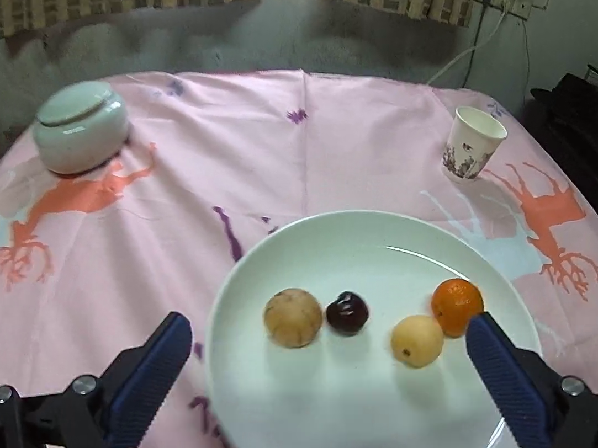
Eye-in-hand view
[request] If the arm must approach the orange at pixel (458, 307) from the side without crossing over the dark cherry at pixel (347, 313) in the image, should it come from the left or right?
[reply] right
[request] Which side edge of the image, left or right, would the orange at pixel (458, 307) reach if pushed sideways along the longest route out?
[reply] left
